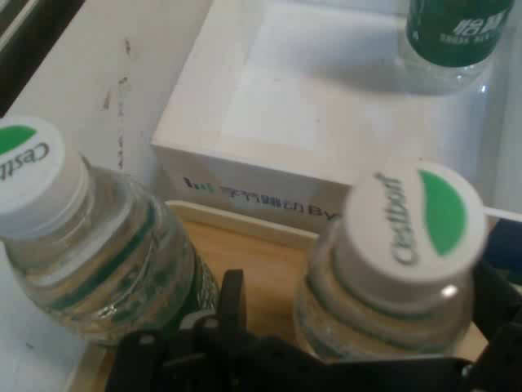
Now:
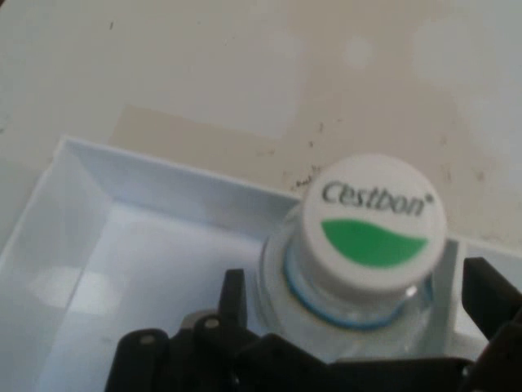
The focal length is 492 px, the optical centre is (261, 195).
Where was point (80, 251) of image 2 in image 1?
[253, 20]
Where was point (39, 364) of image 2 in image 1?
[231, 93]
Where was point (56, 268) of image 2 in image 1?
[244, 17]
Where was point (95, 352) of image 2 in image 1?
[269, 88]
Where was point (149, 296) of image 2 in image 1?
[304, 54]
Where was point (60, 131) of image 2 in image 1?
out of view
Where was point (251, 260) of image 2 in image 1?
[380, 27]
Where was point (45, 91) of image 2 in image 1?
out of view
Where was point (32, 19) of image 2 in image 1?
out of view
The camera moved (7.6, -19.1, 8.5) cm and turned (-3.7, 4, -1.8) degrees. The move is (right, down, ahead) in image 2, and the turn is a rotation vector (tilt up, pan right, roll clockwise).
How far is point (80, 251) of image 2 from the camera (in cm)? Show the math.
In image 1: (253, 20)
Lens distortion: small
With the camera's turn undone = (253, 20) rotated by (3.7, -4, 1.8) degrees = (224, -18)
Disparity in y = -18 - 251 = -269 px
Pixels from centre = -18 - 195 = -213 px
Depth = (focal length × move down - pixels from centre × move ahead) / disparity = (492 × (-19.1) - (-213) × 8.5) / (-269) = (-9397.2 - (-1810.5)) / (-269) = -7586.7 / (-269) = 28.2 cm
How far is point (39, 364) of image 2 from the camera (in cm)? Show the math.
In image 1: (231, 93)
Lens distortion: small
With the camera's turn undone = (231, 93) rotated by (3.7, -4, 1.8) degrees = (199, 57)
Disparity in y = 57 - 364 = -307 px
Pixels from centre = 57 - 195 = -138 px
Depth = (focal length × move down - pixels from centre × move ahead) / disparity = (492 × (-19.1) - (-138) × 8.5) / (-307) = (-9397.2 - (-1173)) / (-307) = -8224.2 / (-307) = 26.8 cm
